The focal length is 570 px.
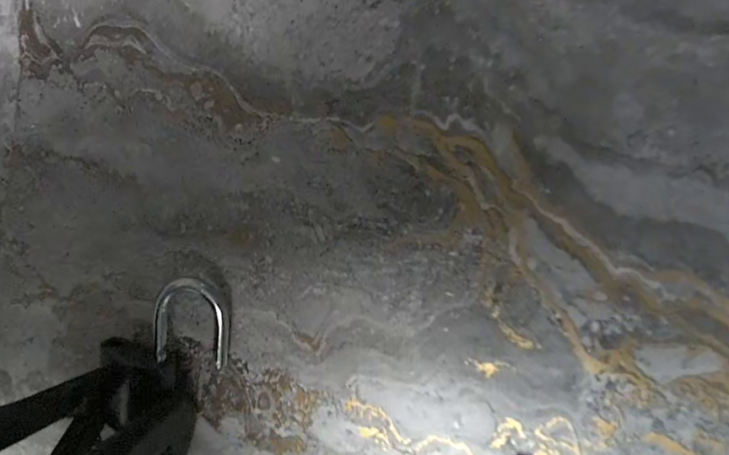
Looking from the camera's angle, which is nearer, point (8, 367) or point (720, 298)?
point (720, 298)

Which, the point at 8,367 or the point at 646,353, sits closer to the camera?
the point at 646,353

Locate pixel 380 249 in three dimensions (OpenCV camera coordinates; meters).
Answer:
(0.003, 0.006, 0.174)

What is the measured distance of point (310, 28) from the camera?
6.79 inches

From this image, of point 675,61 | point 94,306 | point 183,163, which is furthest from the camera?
point 94,306

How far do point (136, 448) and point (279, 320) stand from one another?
57mm

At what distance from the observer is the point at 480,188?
0.16 meters

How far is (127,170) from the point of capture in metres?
0.20

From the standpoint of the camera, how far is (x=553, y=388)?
0.16 metres

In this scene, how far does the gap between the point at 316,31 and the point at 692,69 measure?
3.73 inches

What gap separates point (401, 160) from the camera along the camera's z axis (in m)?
0.17

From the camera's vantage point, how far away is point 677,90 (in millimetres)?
148

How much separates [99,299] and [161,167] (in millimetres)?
59

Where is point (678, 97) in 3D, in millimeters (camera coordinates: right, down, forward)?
(70, -29, 148)

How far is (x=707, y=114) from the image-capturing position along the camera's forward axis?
0.15 meters

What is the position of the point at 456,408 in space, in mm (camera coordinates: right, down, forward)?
(23, 47, 172)

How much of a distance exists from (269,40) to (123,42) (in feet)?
0.20

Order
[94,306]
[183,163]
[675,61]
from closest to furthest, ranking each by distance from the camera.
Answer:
[675,61]
[183,163]
[94,306]

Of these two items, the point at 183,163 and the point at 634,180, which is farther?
the point at 183,163

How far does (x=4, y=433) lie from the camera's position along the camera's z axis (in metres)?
0.17

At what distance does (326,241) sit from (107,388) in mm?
103

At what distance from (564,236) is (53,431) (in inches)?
7.96

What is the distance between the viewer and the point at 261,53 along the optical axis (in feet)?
0.58
